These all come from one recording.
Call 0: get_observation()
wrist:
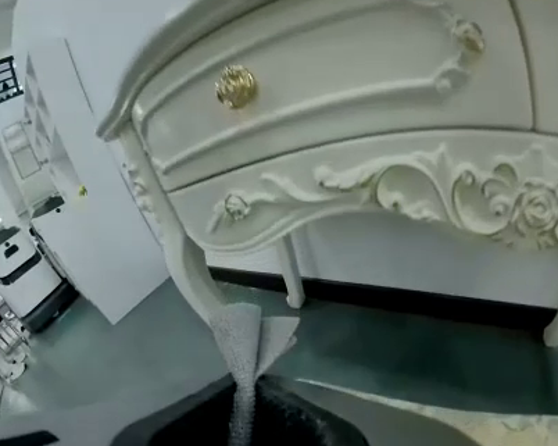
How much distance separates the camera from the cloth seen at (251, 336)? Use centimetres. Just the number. 10.0
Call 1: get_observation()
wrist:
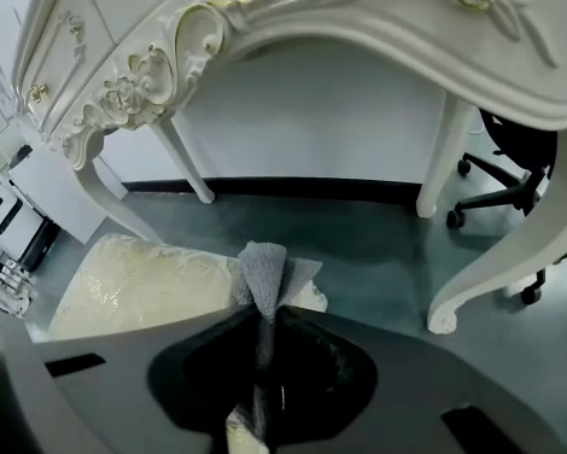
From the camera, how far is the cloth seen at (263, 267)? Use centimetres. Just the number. 11.0
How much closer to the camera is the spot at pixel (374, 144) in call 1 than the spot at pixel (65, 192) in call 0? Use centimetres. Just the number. 78.4
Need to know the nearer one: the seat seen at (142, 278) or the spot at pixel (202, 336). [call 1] spot at pixel (202, 336)
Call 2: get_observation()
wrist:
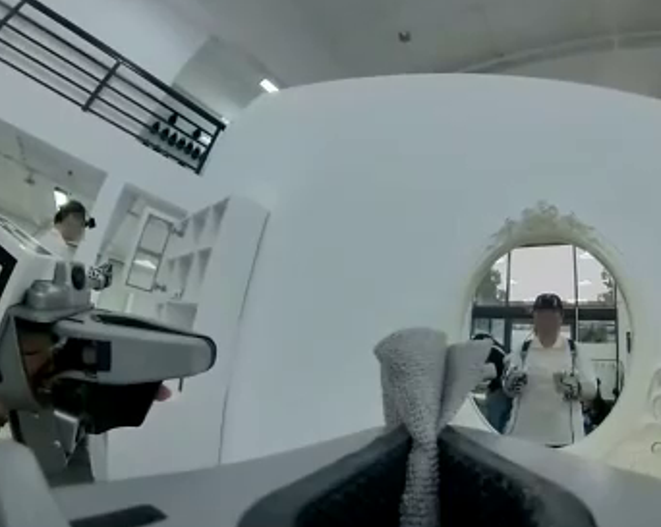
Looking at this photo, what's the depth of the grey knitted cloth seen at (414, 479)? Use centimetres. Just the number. 8.6
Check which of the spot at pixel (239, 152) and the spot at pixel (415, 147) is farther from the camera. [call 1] spot at pixel (239, 152)
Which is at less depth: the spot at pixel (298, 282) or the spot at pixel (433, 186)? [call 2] spot at pixel (433, 186)
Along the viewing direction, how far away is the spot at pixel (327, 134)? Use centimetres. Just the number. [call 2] 170.8
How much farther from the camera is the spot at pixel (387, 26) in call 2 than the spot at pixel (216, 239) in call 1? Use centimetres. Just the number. 317.0
